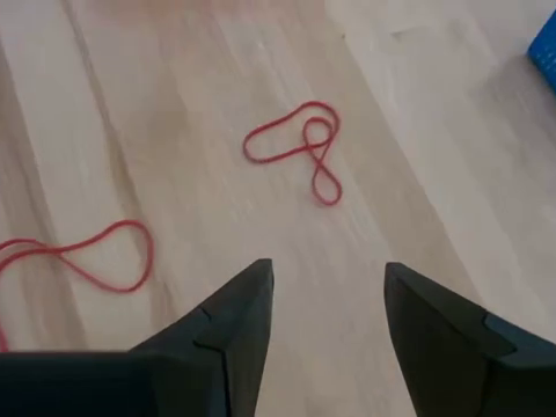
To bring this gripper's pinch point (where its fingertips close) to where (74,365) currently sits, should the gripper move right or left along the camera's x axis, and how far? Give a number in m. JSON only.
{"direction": "left", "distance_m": 0.035}

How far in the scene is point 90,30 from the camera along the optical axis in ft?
0.86

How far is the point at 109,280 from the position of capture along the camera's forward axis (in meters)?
0.21

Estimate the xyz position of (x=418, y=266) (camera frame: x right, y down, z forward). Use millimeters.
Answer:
(96, 40, 249)

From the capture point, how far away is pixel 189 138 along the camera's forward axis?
9.85 inches

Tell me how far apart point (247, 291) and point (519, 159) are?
30.2 centimetres

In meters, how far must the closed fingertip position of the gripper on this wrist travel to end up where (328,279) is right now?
0.13

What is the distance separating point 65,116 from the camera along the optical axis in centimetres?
24.0

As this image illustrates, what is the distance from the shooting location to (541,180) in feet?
0.96

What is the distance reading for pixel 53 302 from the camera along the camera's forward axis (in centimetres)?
20.5

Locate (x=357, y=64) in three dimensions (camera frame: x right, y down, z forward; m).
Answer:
(0.064, -0.115, 0.297)

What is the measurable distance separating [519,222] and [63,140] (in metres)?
0.32

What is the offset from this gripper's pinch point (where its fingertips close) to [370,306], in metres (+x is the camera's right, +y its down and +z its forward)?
(0.042, 0.043, 0.126)

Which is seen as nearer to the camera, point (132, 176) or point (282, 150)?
point (132, 176)

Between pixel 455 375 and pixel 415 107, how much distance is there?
264 millimetres

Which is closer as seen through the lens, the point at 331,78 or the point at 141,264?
the point at 141,264

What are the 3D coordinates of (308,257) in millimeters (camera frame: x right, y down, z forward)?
(20, 31, 238)

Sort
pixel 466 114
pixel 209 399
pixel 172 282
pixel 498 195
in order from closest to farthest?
1. pixel 209 399
2. pixel 172 282
3. pixel 498 195
4. pixel 466 114

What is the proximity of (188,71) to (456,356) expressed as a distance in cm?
25.4

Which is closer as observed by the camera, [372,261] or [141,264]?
[141,264]

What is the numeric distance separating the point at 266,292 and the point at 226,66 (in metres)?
0.22

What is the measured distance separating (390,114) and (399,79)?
0.04 metres

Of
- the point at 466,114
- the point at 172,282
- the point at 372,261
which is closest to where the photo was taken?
the point at 172,282

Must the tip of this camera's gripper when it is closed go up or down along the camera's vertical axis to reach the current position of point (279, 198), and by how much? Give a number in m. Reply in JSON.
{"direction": "up", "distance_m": 0.025}

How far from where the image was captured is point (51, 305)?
205 mm

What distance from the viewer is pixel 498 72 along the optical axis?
324mm

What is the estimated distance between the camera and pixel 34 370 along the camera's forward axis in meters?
0.04
